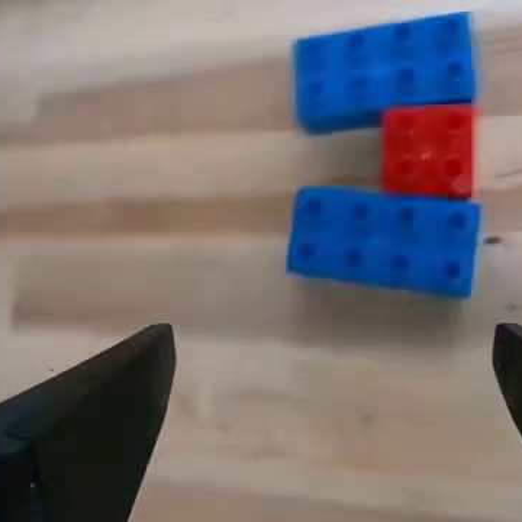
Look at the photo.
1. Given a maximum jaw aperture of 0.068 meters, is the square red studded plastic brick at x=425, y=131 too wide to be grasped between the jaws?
no
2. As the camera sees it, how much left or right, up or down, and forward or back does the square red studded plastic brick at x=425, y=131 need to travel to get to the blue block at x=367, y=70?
0.019 meters left, then 0.025 meters up, then 0.009 meters forward
